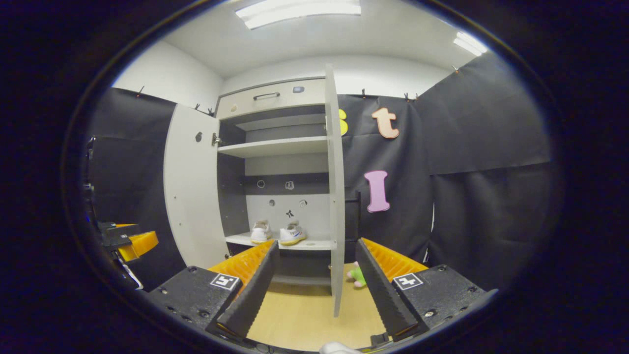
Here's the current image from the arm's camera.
Please report how much more distance separates the camera from the point at (280,74) than from the point at (426,181). No need to be exact. -> 418 mm
Who's closer to the camera, the point at (364,167) or the point at (193,152)? -> the point at (193,152)
The point at (422,117) to the point at (193,152), how far? No need to be exact. -> 1440 mm
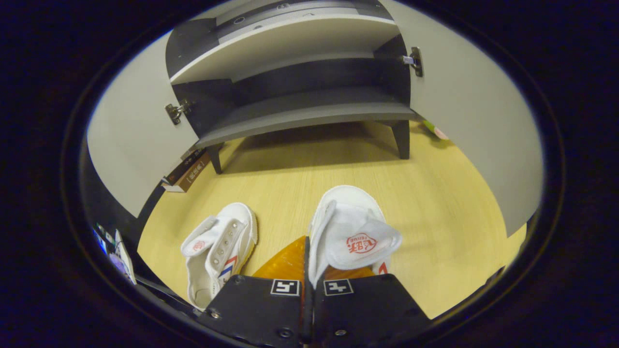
Please report how much more distance separates the camera from the point at (375,130) than from the point at (224,256). No need to be exact. -> 232 mm
Who's closer to the camera, the point at (434,229) or the point at (222,196)? -> the point at (434,229)
The point at (292,182) to the point at (222,196), how far? No need to be exact. -> 169 mm
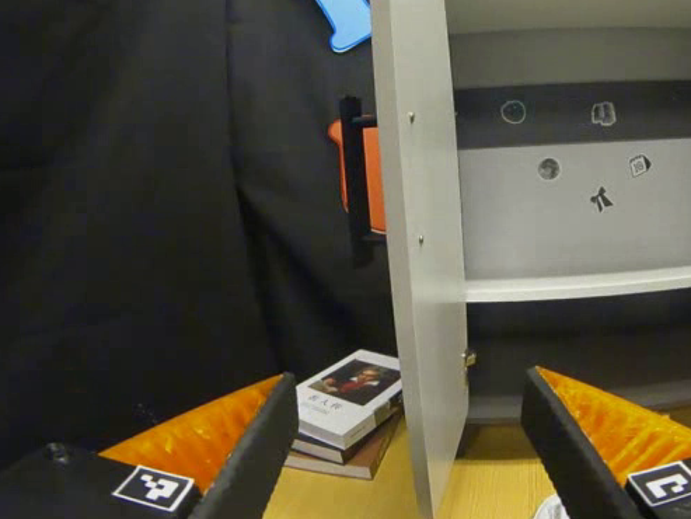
Who's closer to the camera, the point at (471,195) or the point at (423,427)? -> the point at (423,427)
The point at (69,115) to the point at (87,37), how far? No need to be exact. -> 178 mm
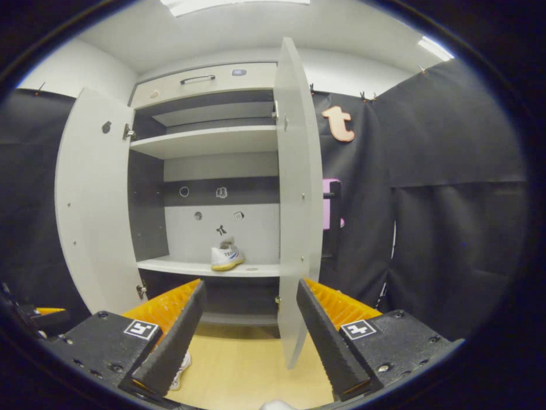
Who's closer to the camera, the point at (312,91) or the point at (252,193)? -> the point at (252,193)
The point at (399,173) to the point at (398,286), how far? No need to be exact. -> 781 mm
